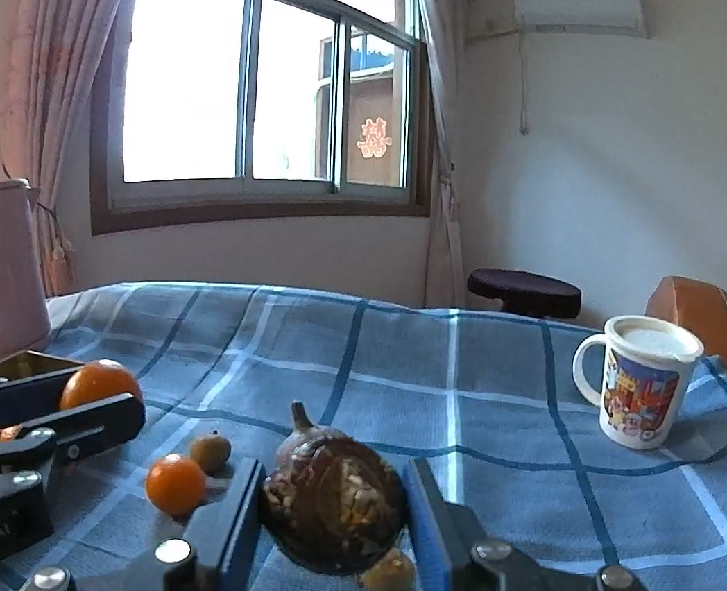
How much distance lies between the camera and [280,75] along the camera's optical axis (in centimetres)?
164.1

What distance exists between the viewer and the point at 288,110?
1.72 metres

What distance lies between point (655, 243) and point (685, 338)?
211.5cm

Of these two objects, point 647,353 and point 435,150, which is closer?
point 647,353

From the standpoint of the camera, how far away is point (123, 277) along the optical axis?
1189 millimetres

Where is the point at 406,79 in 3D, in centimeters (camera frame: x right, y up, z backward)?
(26.4, 126.4, -223.8)

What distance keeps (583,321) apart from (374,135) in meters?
1.57

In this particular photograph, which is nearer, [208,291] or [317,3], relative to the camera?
[208,291]

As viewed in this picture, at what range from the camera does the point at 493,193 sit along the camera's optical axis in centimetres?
252.2

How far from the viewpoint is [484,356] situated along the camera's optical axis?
41.3 cm

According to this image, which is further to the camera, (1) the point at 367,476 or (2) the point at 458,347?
(2) the point at 458,347

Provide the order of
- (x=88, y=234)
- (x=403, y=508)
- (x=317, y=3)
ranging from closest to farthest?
(x=403, y=508)
(x=88, y=234)
(x=317, y=3)

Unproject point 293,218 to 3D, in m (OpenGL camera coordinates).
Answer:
(-0.281, 0.323, -1.718)

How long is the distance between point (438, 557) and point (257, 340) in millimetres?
390

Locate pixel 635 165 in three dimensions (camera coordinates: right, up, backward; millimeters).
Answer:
(1496, 773, -1919)

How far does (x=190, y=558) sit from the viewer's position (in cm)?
6.4

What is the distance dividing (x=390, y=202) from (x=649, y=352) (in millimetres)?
2032

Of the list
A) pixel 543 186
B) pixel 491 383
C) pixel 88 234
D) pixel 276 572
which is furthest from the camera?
pixel 543 186

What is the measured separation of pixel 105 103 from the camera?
1.02m

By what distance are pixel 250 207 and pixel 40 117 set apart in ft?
2.79

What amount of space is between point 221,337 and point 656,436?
0.45m

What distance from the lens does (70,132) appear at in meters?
0.88

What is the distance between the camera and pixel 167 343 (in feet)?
1.43
